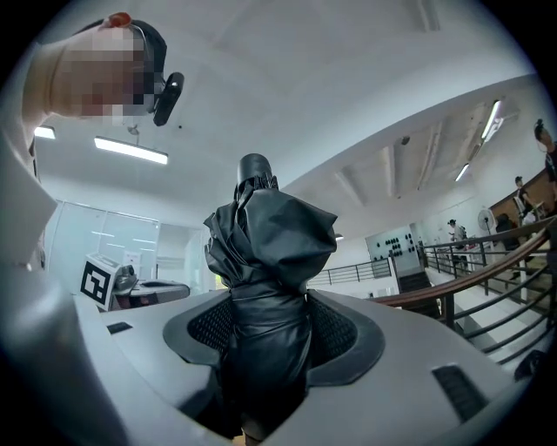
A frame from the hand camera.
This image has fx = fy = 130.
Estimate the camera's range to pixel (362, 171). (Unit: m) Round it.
The camera is 3.45 m from pixel (362, 171).
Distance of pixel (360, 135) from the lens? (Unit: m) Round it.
Looks like 0.89 m.
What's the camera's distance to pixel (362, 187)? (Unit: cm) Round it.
425 cm from the camera.
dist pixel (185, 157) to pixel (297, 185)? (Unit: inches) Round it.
~102 in
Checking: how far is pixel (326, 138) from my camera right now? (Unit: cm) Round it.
It's about 113 cm away.
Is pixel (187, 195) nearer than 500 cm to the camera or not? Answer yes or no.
Yes.
